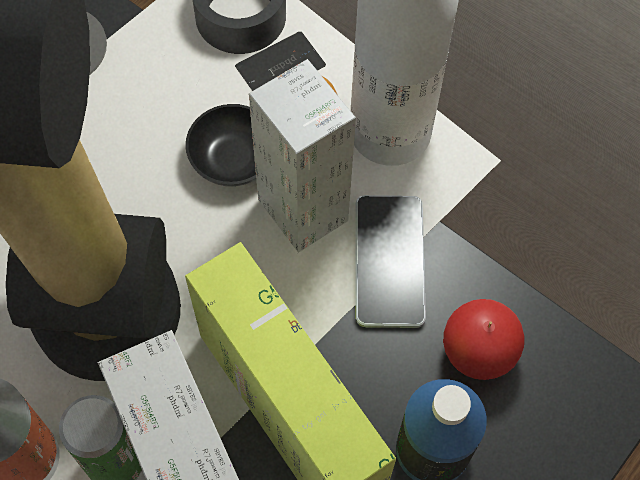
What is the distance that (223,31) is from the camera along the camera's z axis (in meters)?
1.20

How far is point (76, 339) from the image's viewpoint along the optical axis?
1055 millimetres

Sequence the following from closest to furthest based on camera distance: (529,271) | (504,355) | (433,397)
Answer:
(433,397)
(504,355)
(529,271)

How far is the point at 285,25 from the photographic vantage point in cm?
124.7

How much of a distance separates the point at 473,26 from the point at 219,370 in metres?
0.65

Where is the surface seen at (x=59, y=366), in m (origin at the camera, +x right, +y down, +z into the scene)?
(-0.248, 0.120, 1.067)

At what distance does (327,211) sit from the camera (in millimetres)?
1091

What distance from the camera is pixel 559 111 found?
150.1 cm

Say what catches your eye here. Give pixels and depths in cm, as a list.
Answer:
- card [278, 60]: 122.7 cm
- can [98, 439]: 91.5 cm

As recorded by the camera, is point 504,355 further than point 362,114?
No

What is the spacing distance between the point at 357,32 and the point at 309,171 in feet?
0.45

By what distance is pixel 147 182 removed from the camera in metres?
1.16

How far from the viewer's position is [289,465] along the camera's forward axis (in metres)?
1.03

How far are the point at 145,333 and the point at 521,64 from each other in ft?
2.36

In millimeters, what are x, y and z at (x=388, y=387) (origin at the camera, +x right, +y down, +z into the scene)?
(66, 142, 1076)

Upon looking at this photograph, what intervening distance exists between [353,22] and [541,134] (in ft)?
1.10

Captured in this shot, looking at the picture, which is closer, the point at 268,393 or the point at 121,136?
the point at 268,393

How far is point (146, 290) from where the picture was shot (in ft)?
3.19
